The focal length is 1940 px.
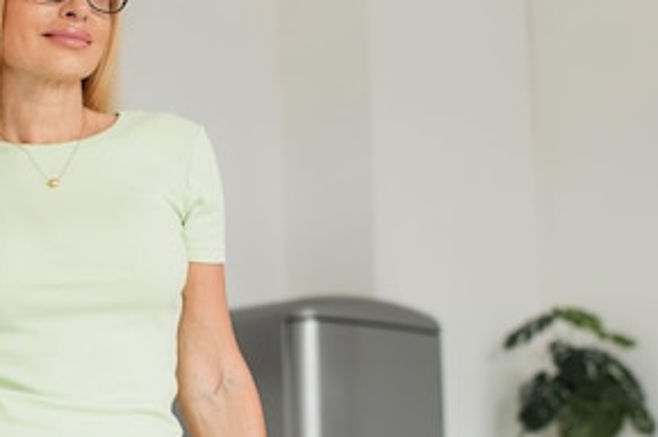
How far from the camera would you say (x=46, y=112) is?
73.7 inches

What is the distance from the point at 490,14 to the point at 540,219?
634mm

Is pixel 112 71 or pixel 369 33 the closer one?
pixel 112 71

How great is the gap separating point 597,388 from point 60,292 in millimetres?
3763

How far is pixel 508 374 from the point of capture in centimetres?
570

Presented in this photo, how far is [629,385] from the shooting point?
5.45m

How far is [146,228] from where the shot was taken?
1.78 metres

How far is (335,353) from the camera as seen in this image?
15.4 ft

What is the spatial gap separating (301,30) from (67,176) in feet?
12.4

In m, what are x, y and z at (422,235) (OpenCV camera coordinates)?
(0.26, 0.05, 5.44)

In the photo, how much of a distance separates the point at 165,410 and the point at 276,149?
3.80 metres

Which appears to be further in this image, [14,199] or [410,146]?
[410,146]

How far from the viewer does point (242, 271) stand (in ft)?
17.5

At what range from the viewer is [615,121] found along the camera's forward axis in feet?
18.8

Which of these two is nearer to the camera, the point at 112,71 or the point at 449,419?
the point at 112,71

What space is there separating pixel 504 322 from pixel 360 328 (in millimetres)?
1001

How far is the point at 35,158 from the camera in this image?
1.82 meters

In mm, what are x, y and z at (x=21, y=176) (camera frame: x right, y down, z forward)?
(-287, -39, 1800)

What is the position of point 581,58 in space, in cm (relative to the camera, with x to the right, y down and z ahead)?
(75, -48, 583)

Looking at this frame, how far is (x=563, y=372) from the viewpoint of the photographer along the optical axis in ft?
17.8

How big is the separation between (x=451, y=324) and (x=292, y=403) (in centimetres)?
98
